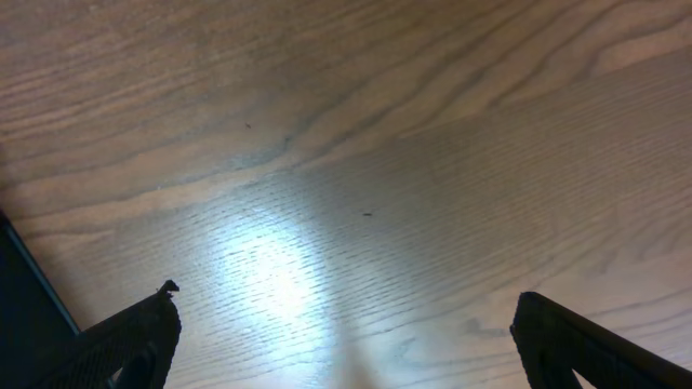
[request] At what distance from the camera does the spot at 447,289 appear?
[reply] 300 millimetres
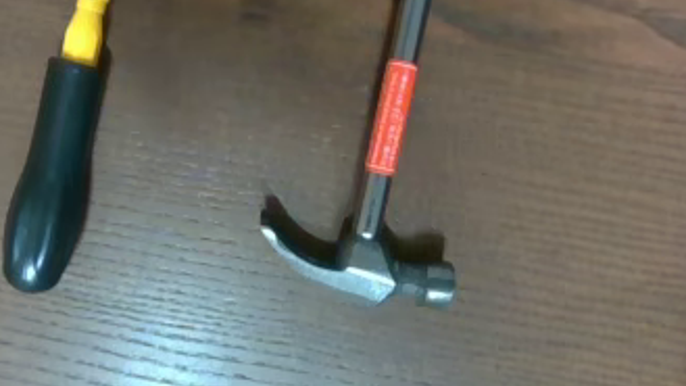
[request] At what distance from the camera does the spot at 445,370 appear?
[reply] 246 millimetres
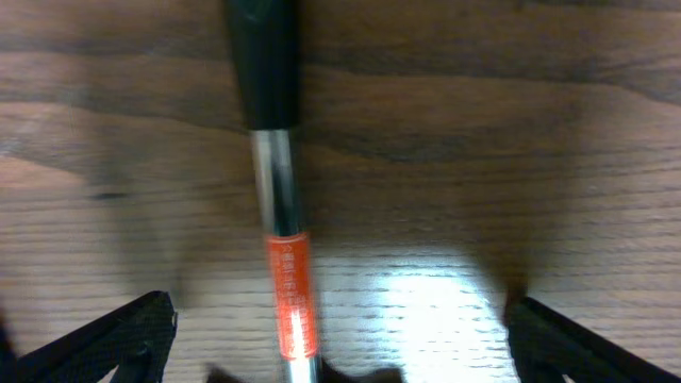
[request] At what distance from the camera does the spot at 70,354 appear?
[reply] 61 millimetres
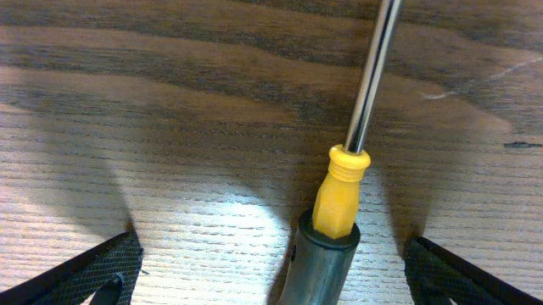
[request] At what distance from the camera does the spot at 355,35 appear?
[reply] 66 millimetres
